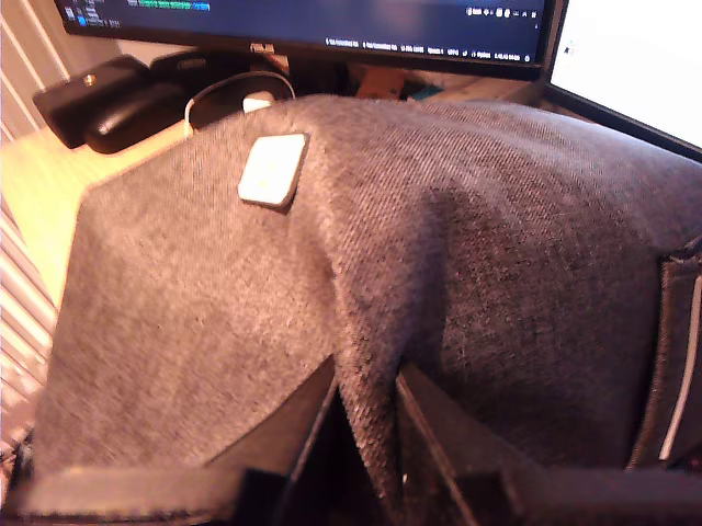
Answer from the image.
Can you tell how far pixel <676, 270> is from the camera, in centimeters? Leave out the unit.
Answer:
17.9
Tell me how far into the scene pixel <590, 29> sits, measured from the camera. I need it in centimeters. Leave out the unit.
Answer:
44.4
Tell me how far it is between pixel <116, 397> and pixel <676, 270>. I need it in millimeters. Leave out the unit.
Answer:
221
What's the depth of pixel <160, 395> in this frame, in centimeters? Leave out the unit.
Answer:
19.2
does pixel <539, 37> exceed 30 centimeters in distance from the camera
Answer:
yes
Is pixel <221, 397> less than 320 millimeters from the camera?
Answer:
yes
